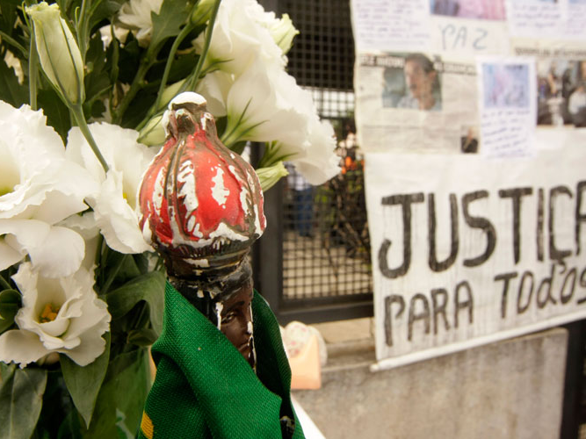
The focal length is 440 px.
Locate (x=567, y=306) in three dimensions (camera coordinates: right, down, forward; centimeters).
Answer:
(72, 23, 117)

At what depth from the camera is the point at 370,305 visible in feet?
3.31

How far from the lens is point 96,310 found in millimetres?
267

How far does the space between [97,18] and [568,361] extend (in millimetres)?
1407

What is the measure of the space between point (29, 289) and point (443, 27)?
3.16 feet

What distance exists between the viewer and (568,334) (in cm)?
121

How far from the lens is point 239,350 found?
0.23 meters

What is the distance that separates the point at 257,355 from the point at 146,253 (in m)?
0.14

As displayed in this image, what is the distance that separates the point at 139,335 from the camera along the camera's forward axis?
1.03 feet

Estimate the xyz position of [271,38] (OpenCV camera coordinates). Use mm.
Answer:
(-14, -123, 296)

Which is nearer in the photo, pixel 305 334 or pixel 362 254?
pixel 305 334

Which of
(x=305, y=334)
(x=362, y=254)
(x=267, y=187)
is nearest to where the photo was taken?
(x=267, y=187)

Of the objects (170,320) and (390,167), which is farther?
(390,167)

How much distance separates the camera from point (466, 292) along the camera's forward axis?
103 centimetres

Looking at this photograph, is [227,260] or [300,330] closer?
[227,260]

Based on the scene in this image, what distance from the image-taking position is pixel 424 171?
0.96 meters

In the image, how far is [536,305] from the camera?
3.69ft

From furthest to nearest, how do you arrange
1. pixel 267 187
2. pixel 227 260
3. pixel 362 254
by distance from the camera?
pixel 362 254 > pixel 267 187 > pixel 227 260

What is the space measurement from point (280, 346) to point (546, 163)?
108cm

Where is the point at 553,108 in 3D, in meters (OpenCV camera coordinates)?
(0.65, -0.28, 1.10)

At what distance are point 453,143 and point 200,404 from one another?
0.91 meters

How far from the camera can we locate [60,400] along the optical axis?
30 centimetres

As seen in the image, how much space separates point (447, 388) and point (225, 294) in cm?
102
